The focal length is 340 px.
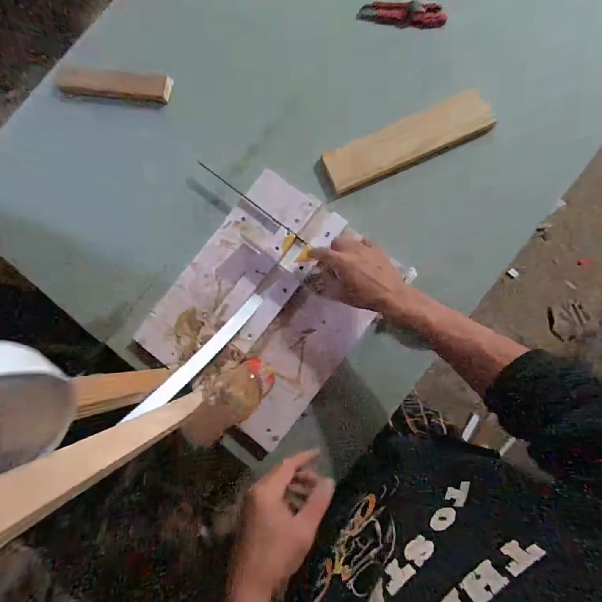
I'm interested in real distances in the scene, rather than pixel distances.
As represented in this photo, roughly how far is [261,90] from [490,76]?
37.9 cm

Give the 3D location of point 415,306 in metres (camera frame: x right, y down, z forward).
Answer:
(0.149, 0.007, 0.436)

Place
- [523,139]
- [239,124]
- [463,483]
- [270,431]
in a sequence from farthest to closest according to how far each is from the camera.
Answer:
[239,124], [270,431], [523,139], [463,483]

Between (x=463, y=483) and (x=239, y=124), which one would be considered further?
(x=239, y=124)

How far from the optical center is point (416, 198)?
0.605 m

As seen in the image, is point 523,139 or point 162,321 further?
point 162,321

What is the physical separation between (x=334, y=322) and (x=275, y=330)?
0.325 ft

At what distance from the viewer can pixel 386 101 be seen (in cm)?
60.0

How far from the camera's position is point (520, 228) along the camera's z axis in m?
0.482

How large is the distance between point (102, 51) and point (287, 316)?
572 millimetres

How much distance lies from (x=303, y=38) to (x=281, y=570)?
0.771 metres

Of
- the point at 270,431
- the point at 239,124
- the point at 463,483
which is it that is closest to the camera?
the point at 463,483

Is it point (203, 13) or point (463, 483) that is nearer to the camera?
point (463, 483)

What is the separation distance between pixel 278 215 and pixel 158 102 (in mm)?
330

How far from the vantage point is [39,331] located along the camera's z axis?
18.43 inches

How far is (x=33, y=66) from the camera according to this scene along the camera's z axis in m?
0.576

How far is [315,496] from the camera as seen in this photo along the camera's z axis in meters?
0.364

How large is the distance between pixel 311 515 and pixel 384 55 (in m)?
0.694

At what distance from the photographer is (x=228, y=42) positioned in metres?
0.591

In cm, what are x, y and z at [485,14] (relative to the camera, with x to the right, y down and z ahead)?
(26.1, -40.5, 47.6)

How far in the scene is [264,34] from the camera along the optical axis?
0.588 m

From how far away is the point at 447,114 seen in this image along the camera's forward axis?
52.9 centimetres

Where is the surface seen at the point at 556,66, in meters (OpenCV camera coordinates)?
(0.314, -0.289, 0.414)
